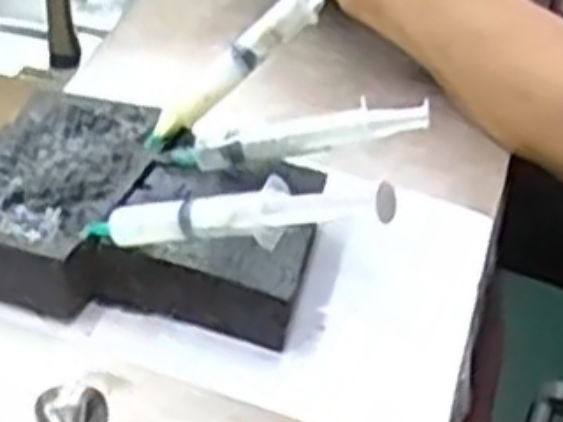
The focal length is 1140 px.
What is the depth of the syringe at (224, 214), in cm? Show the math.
Endpoints: (87, 236), (397, 194)
Physical size ≈ 12.3 cm
Size in pixels = √((397 - 87)² + (236 - 194)²) = 313 px
Depth = focal length · physical size / size in pixels = 1140 · 12.3 / 313 = 44.8 cm
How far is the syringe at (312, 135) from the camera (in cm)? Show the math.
Endpoints: (162, 163), (431, 112)
Physical size ≈ 12.5 cm
Size in pixels = √((431 - 162)² + (163 - 112)²) = 274 px
Depth = focal length · physical size / size in pixels = 1140 · 12.5 / 274 = 52.0 cm
